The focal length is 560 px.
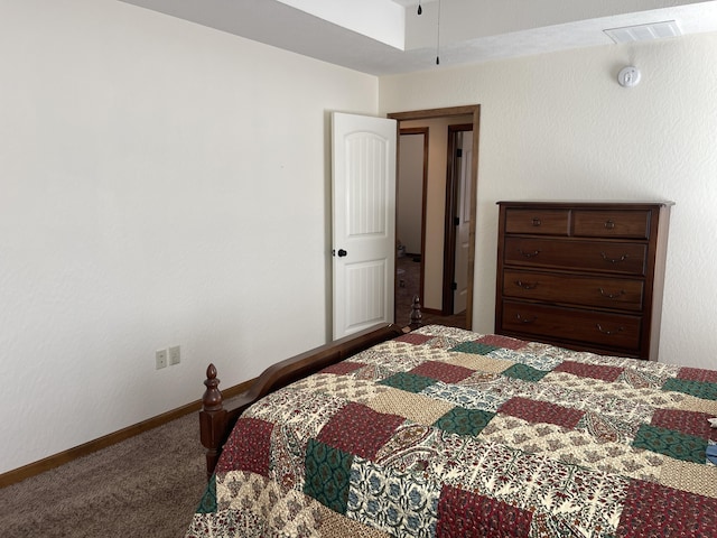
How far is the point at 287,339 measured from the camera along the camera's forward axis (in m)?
4.21

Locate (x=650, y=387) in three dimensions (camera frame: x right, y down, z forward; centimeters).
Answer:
(105, 43, 200)

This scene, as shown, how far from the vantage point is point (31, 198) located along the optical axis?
8.64 feet

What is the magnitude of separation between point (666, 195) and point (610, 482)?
2.87 meters

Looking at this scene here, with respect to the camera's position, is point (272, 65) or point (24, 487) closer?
point (24, 487)

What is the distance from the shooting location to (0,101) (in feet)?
8.17

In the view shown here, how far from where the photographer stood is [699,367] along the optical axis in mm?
3633

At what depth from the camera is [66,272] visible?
279 cm

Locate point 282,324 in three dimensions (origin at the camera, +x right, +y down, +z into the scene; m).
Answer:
(-0.57, 0.41, 4.16)

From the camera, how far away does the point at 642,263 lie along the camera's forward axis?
328 cm

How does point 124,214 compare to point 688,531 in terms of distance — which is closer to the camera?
point 688,531

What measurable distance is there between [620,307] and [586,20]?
171cm

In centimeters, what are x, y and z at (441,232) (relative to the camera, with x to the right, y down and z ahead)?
(88, -38, 584)

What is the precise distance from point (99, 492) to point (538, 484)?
6.98 ft

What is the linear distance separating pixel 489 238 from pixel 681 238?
4.40 feet

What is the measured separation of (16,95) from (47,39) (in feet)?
1.06

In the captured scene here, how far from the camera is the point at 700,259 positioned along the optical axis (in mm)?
3582

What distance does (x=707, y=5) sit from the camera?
2.95 metres

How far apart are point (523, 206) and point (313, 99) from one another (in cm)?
176

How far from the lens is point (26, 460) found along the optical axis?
8.93ft

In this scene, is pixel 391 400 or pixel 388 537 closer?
pixel 388 537

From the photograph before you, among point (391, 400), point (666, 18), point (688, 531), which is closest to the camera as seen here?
point (688, 531)

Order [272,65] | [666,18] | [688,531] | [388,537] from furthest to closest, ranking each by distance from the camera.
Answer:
[272,65] → [666,18] → [388,537] → [688,531]
